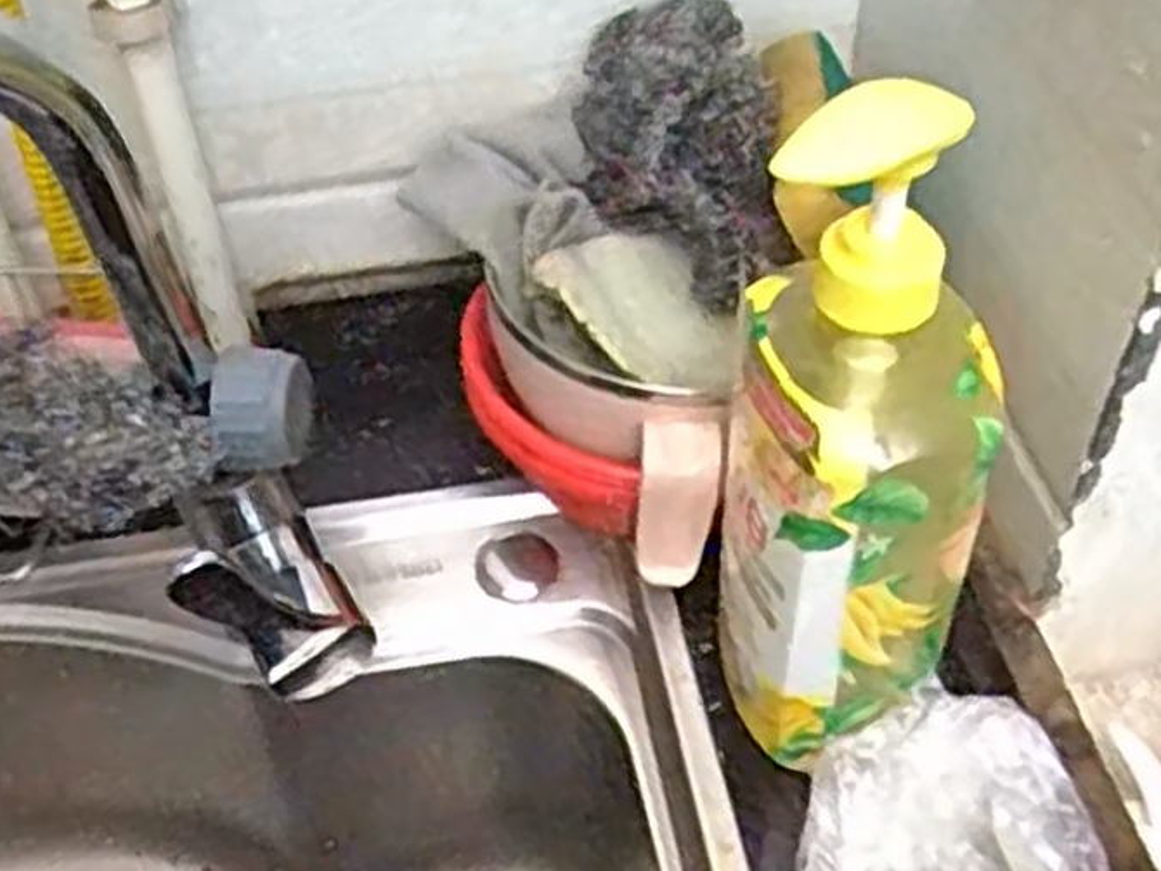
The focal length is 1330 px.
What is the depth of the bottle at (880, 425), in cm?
43.4
